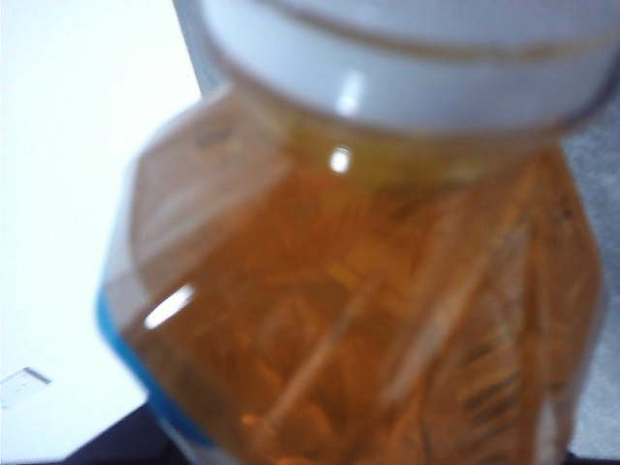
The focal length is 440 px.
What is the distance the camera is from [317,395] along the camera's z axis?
0.096 metres

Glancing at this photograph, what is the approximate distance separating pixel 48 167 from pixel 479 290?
582 mm

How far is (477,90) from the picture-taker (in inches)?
9.24

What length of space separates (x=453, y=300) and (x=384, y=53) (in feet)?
0.476

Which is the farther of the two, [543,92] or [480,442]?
[543,92]

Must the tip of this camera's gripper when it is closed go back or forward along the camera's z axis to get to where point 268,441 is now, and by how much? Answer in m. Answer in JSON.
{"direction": "back", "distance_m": 0.033}

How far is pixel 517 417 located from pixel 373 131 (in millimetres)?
162

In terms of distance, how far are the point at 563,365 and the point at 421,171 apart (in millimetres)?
114

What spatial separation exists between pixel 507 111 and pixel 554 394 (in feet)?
0.465

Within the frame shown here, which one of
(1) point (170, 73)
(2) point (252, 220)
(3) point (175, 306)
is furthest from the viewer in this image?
(1) point (170, 73)

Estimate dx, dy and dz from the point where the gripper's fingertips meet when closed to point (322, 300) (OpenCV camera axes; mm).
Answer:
(1, -3, 49)

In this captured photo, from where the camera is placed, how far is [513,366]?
0.184 metres

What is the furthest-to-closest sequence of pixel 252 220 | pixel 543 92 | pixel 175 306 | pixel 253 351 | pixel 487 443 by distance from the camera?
pixel 543 92 → pixel 252 220 → pixel 175 306 → pixel 253 351 → pixel 487 443

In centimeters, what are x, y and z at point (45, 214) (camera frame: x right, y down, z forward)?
(-38.0, -2.6, 61.7)

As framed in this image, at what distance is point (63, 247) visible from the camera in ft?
2.186

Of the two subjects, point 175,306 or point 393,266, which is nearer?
point 175,306

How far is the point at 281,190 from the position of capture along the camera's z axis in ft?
0.729

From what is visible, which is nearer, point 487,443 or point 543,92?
point 487,443

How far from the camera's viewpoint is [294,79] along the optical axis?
275 mm

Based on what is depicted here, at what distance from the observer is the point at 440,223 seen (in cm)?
21.6

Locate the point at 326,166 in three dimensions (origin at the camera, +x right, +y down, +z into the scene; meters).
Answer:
(0.005, -0.037, 0.240)

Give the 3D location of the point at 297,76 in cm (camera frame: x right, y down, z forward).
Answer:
(-1.2, -9.7, 27.3)

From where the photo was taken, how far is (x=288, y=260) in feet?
0.624

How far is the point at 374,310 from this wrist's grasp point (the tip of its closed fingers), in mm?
61

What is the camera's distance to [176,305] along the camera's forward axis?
6.37 inches

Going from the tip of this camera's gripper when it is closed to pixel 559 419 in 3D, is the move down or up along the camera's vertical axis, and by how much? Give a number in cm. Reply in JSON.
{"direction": "down", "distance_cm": 6.0}

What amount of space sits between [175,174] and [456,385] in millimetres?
166
